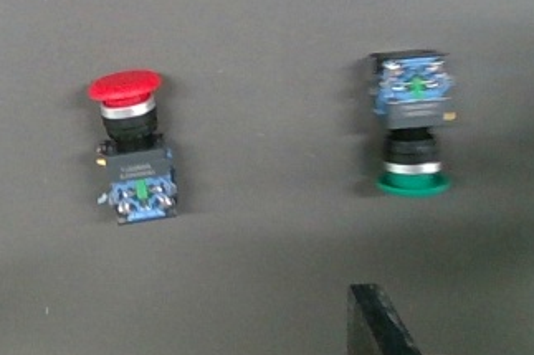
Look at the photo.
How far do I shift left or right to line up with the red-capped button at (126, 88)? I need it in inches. 1.2in left.
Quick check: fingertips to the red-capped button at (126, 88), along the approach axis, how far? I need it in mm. Looks like 173mm.
